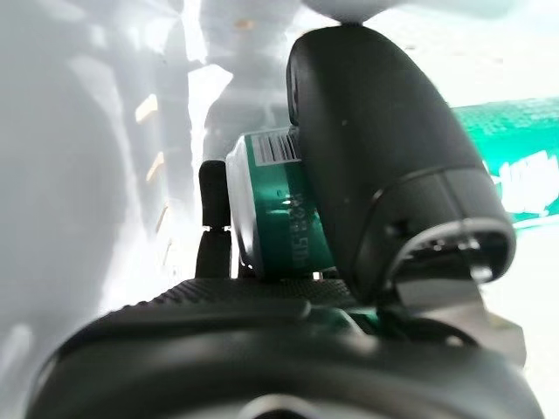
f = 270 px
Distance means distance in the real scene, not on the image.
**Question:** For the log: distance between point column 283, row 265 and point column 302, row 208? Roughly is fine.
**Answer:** 2 centimetres

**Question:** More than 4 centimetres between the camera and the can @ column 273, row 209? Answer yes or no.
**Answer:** yes

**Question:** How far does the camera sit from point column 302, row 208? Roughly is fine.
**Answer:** 8 centimetres

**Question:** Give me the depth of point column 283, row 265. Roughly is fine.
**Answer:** 9 centimetres

